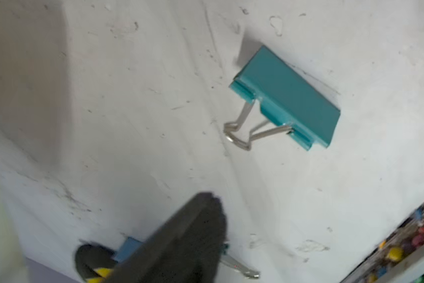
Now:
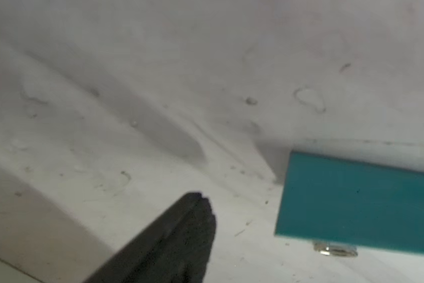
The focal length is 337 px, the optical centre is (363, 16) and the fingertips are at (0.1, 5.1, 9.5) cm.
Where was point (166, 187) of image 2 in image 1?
[156, 46]
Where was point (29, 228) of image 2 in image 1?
[22, 37]
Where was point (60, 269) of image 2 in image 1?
[5, 87]
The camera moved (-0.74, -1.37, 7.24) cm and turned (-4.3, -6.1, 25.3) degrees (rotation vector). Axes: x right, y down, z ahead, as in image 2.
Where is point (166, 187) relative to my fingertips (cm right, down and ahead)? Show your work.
In image 1: (156, 46)
Lens distortion: small, but non-square pixels can throw off triangulation
Depth ~ 12.3 cm
Right of the camera ~ -7.2 cm
Down from the camera ~ 5.8 cm
Offset = (right, down, depth) - fingertips = (-7.2, 5.8, 12.3) - (0.1, 5.1, 9.5) = (-7.3, 0.7, 2.8) cm
Between the fingers? no
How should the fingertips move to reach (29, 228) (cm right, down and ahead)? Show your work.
In image 1: (22, 37)
Lens distortion: small, but non-square pixels can throw off triangulation
Depth ~ 16.2 cm
Right of the camera ~ -16.1 cm
Down from the camera ~ 9.5 cm
Offset = (right, down, depth) - fingertips = (-16.1, 9.5, 16.2) - (0.1, 5.1, 9.5) = (-16.2, 4.4, 6.7) cm
Between the fingers? no
